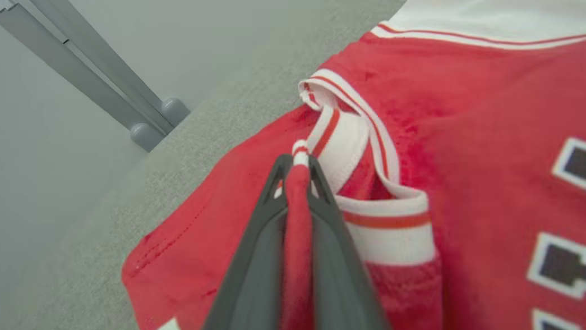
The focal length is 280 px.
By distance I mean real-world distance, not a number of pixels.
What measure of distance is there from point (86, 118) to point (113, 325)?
400 mm

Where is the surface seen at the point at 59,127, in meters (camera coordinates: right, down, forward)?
(-0.362, -0.058, 0.404)

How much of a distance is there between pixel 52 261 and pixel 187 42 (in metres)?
0.41

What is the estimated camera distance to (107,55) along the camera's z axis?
0.40 m

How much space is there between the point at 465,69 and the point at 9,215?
0.61 m

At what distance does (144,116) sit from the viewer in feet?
1.61

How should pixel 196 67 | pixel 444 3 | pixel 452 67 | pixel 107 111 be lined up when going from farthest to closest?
1. pixel 196 67
2. pixel 107 111
3. pixel 444 3
4. pixel 452 67

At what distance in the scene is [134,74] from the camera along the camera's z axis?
442 mm

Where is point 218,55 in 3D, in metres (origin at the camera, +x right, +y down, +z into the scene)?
(-0.148, -0.219, 0.533)

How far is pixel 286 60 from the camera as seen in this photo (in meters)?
0.24

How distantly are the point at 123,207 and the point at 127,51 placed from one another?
1.092ft

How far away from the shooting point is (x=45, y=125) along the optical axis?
390 mm

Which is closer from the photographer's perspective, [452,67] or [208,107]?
[452,67]

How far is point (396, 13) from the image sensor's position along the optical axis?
203mm

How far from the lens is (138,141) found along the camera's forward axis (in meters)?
0.50

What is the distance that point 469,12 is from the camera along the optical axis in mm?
175

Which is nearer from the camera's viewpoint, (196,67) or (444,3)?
(444,3)

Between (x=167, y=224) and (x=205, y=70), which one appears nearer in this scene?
(x=167, y=224)

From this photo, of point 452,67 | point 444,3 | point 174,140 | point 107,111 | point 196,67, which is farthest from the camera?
point 196,67

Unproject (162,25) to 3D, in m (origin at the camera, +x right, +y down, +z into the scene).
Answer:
(-0.218, -0.233, 0.435)

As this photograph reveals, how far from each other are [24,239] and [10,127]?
0.661ft

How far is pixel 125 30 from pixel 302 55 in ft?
1.10

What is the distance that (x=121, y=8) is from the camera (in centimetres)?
38.4
